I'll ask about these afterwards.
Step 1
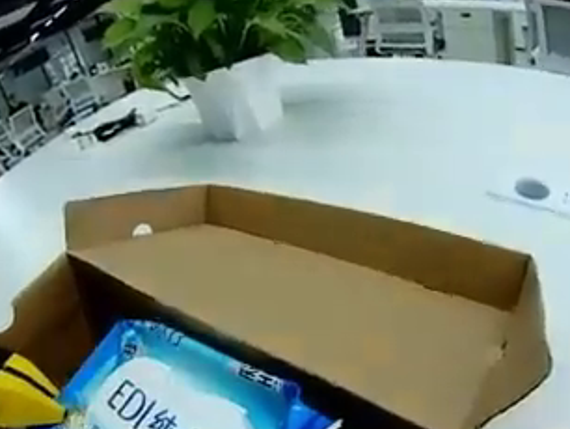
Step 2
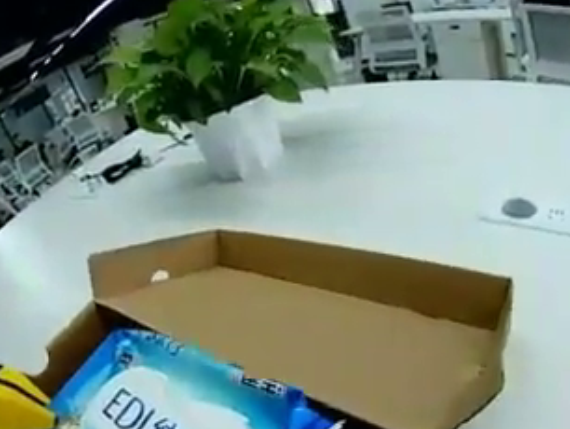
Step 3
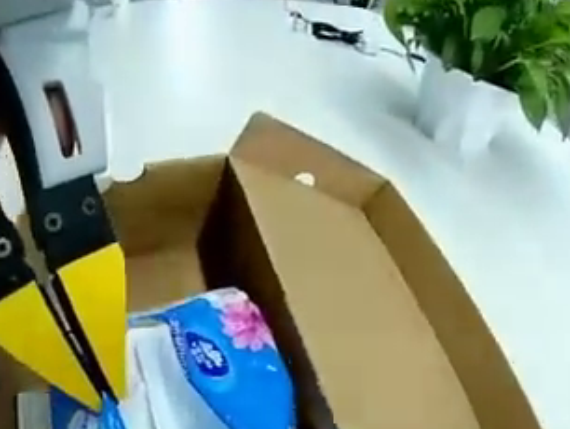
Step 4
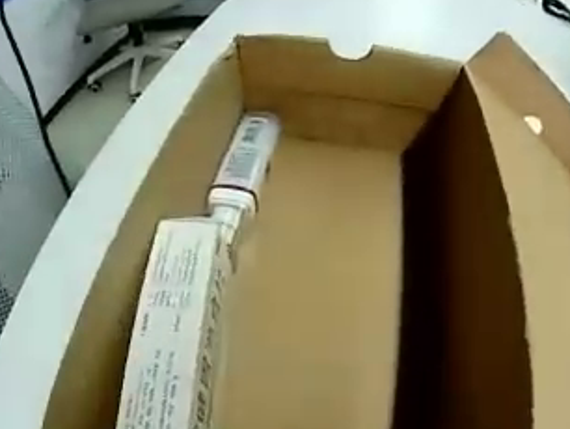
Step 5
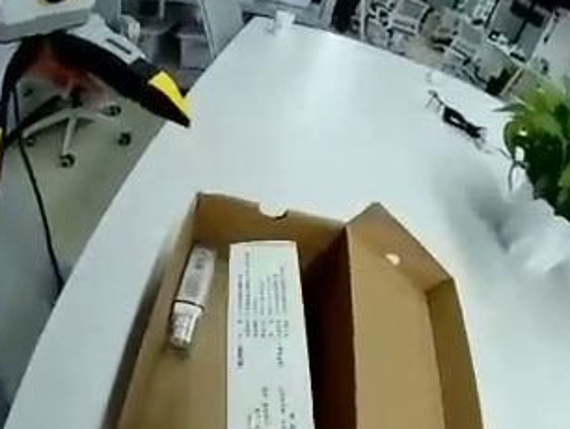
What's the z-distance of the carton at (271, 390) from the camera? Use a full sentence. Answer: The distance between the camera and the carton at (271, 390) comes out to 11.5 cm.
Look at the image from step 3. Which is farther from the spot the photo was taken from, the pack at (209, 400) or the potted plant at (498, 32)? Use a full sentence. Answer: Comparing the potted plant at (498, 32) and the pack at (209, 400), the more distant object is the potted plant.
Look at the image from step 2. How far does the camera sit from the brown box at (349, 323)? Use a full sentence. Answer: The brown box at (349, 323) lies at roughly 26.0 cm from the camera.
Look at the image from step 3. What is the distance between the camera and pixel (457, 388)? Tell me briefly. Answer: The distance from the camera to pixel (457, 388) is 23.9 cm.
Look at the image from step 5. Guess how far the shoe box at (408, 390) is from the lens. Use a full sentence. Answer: The shoe box at (408, 390) is at a depth of 30.9 cm.
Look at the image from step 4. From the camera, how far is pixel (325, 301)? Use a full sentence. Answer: The distance between the camera and pixel (325, 301) comes out to 21.8 cm.
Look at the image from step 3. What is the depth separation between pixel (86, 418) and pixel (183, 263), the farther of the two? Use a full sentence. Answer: Seen from the camera, pixel (183, 263) lies further off than pixel (86, 418) by about 21.3 cm.
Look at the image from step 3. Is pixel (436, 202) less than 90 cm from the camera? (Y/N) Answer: Y
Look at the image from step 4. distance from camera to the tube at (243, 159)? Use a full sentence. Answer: Relative to the camera, the tube at (243, 159) sits at a depth of 24.9 cm.
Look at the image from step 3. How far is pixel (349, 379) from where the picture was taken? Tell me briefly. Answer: Pixel (349, 379) appears at a camera distance of 17.6 cm.
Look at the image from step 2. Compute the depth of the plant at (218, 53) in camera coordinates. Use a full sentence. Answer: The estimated depth of the plant at (218, 53) from the camera is 56.8 cm.
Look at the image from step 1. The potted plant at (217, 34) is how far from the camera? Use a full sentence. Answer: The z-distance from the camera to the potted plant at (217, 34) is 52.6 cm.
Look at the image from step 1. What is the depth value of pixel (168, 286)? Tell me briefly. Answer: The scene depth at pixel (168, 286) is 21.6 cm.
